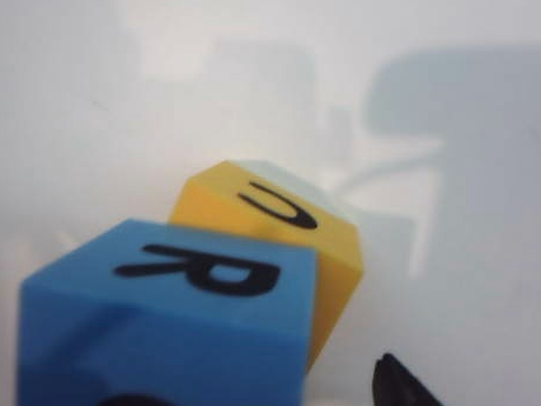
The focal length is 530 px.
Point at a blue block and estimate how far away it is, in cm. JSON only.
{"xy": [165, 334], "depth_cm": 8.7}
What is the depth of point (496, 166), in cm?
16.5
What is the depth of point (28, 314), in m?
0.09
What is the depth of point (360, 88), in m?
0.17
